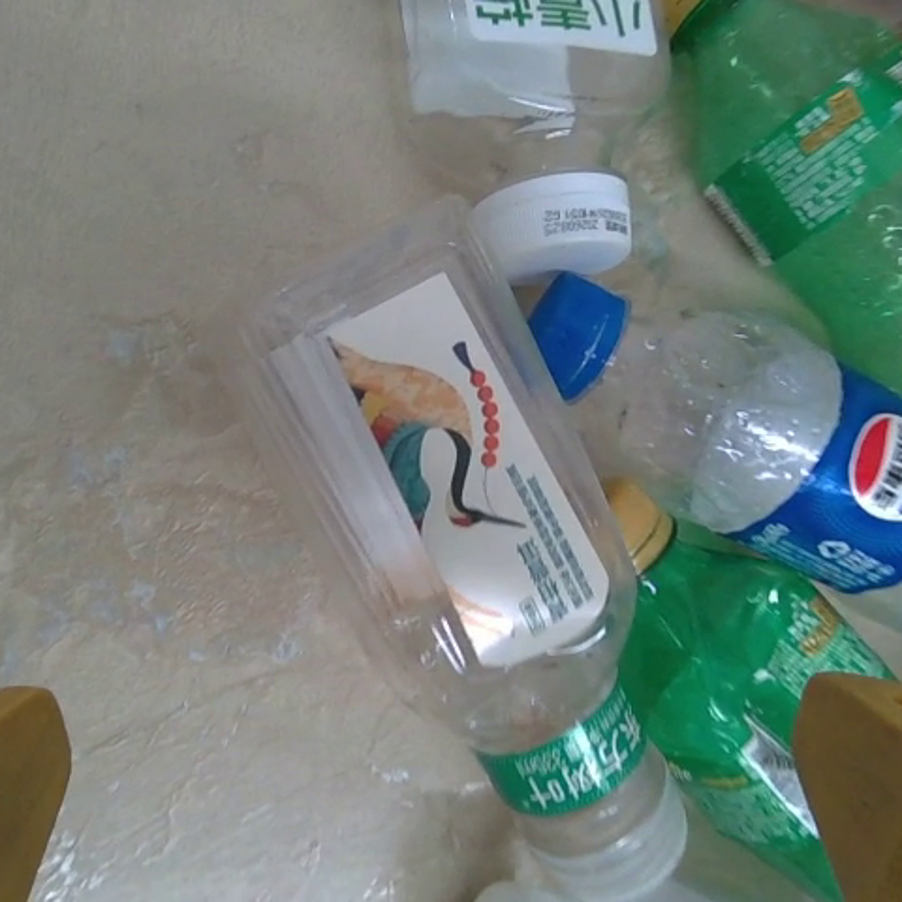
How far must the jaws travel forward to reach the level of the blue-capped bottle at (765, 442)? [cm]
9.2
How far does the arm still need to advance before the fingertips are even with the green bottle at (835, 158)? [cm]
14.3
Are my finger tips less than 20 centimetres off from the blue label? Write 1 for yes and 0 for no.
1
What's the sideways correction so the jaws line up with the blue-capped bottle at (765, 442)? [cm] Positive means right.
8.4
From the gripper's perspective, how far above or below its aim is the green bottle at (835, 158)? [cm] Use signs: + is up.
5.6
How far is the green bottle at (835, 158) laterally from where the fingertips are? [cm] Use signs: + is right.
11.2
